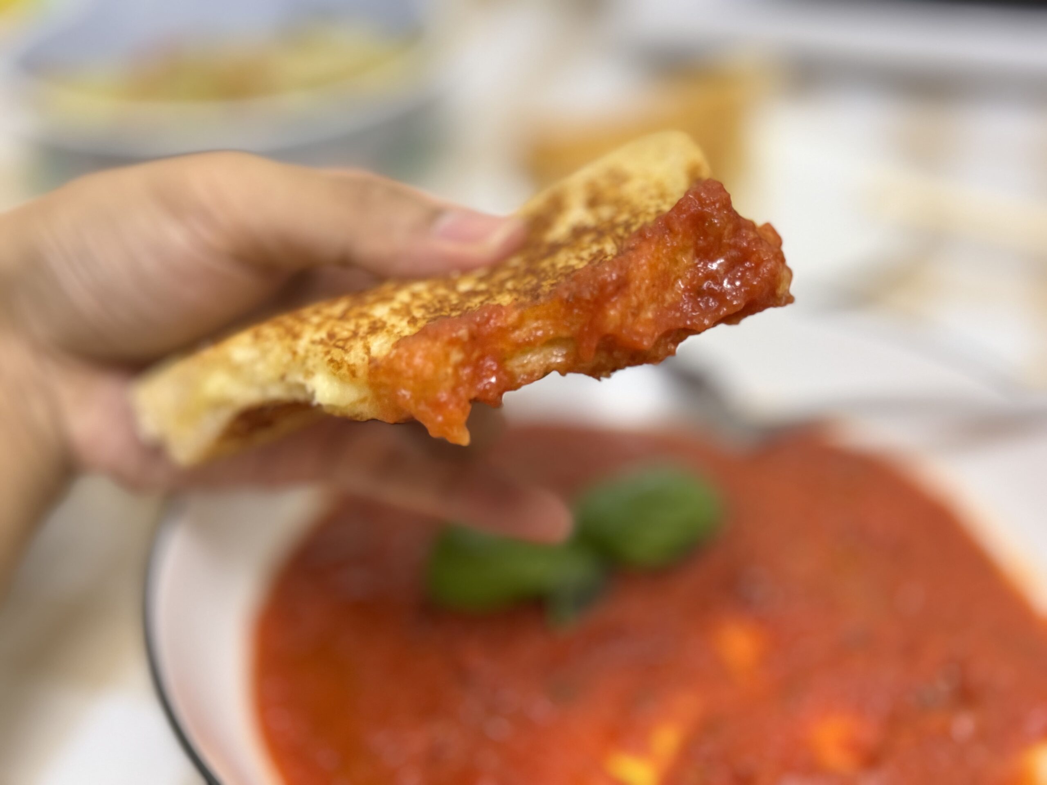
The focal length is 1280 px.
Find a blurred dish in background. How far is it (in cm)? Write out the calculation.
Position in the image: (246, 66)
Endpoints: (45, 75), (410, 50)
Span in pixels = sqrt((410 - 45)**2 + (75 - 50)**2) = 366 px
Real span ~ 14.4 cm
Distance from the camera = focal length * real span / span in pixels = 1280 * 14.4 / 366 = 50.4 cm
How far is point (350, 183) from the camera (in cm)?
26.4
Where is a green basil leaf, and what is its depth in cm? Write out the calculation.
Position in the image: (648, 515)
Endpoints: (575, 524), (720, 505)
Span in pixels = sqrt((720 - 575)**2 + (524 - 505)**2) = 146 px
Real span ~ 3.7 cm
Distance from the camera = focal length * real span / span in pixels = 1280 * 3.7 / 146 = 32.4 cm
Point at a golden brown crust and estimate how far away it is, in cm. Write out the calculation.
Position in the image: (434, 311)
Endpoints: (146, 431), (769, 227)
Span in pixels = sqrt((769 - 146)**2 + (431 - 227)**2) = 656 px
Real span ~ 12.0 cm
Distance from the camera = focal length * real span / span in pixels = 1280 * 12.0 / 656 = 23.4 cm
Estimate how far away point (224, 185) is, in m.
0.268
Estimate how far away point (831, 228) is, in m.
0.425
